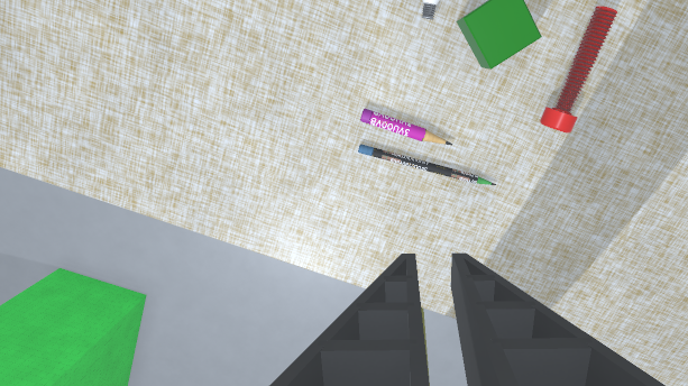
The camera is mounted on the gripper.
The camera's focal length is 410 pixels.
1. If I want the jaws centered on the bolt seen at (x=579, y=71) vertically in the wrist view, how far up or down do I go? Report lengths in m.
0.048 m up
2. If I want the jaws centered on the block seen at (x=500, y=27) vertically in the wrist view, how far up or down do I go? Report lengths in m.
0.084 m up
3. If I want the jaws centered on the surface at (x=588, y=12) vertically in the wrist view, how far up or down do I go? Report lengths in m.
0.098 m up
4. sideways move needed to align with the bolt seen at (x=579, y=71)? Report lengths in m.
0.154 m to the right
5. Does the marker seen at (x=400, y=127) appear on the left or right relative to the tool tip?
Left
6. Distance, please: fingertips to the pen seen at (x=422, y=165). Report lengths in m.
Roughly 0.291 m
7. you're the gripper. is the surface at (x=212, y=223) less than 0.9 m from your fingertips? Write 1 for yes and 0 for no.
1
